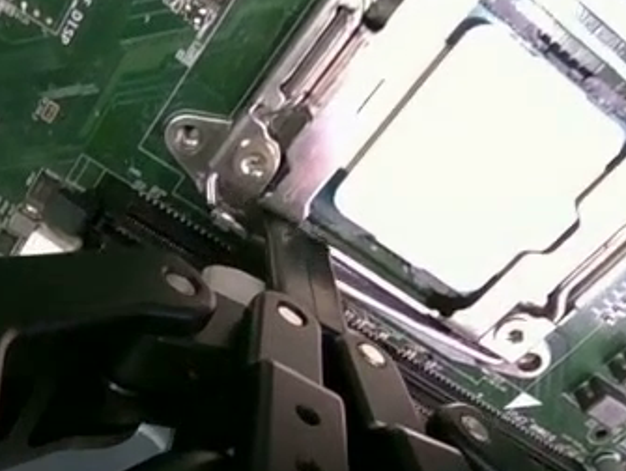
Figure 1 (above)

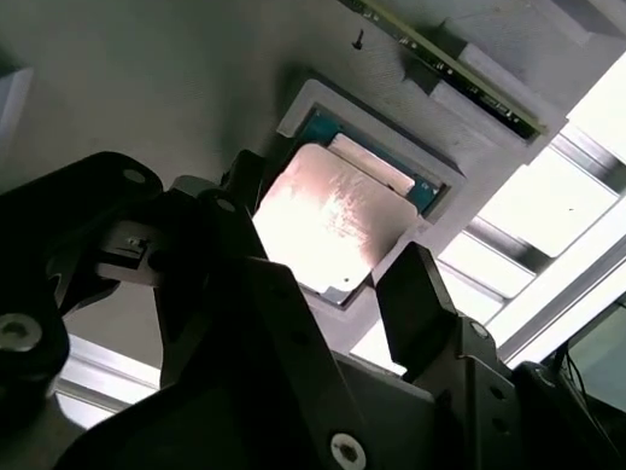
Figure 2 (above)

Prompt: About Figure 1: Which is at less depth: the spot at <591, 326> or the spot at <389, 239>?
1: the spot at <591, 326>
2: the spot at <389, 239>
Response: 2

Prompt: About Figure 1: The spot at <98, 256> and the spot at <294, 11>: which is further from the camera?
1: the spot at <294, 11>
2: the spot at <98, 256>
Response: 1

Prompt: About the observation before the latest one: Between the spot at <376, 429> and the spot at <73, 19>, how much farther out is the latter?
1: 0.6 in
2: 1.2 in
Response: 2

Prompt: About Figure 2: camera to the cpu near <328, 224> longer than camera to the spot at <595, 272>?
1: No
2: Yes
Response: 1

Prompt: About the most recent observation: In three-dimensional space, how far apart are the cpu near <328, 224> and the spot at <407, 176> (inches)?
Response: 1.1 in

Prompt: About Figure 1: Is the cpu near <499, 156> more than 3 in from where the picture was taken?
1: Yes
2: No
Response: 1

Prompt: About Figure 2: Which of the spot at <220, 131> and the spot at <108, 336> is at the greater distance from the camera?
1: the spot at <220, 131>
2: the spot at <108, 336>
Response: 2

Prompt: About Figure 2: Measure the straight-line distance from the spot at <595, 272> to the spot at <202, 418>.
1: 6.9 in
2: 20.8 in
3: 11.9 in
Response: 1

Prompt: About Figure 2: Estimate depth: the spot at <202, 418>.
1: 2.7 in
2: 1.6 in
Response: 1

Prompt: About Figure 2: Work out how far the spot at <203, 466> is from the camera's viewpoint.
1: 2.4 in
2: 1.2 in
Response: 1

